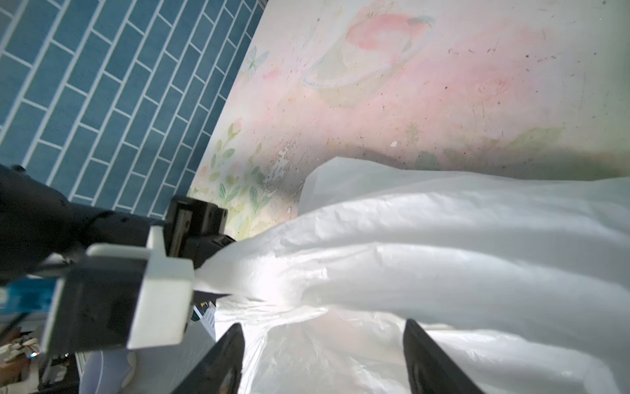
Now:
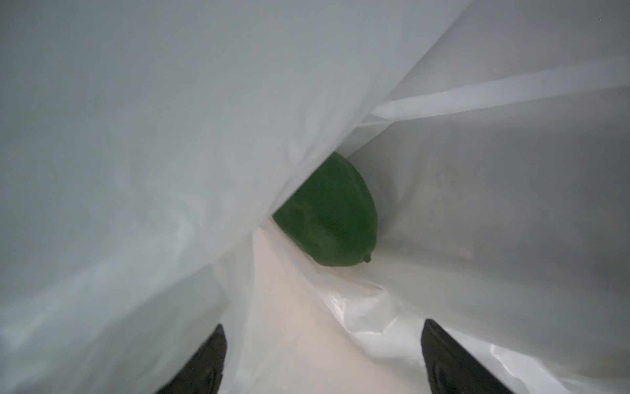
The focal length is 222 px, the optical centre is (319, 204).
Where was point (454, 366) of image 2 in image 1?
on the gripper
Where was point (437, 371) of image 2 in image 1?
on the gripper
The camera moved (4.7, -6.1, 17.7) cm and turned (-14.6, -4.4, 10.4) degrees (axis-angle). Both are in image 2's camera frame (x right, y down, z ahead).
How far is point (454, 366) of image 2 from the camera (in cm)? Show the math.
In image 1: it moves with the camera, so can't triangulate
Estimated depth ≈ 7.0 cm
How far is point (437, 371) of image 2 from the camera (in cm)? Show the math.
In image 1: it moves with the camera, so can't triangulate
Estimated depth ≈ 7.9 cm
